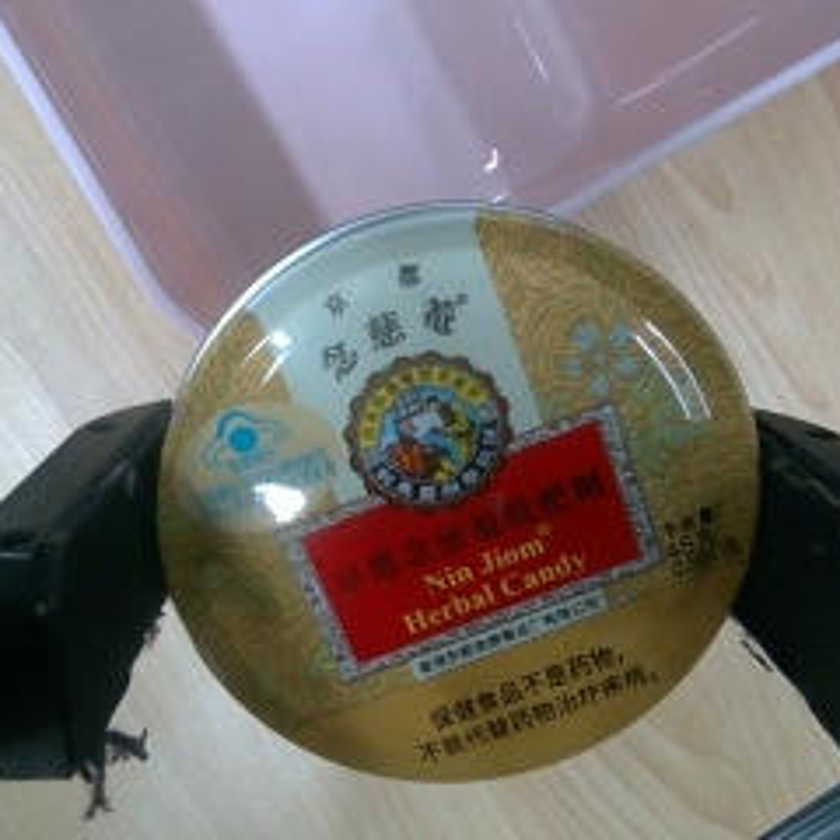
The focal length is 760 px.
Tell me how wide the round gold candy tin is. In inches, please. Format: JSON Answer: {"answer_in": 2.6}
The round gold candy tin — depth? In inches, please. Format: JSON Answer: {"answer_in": 3.1}
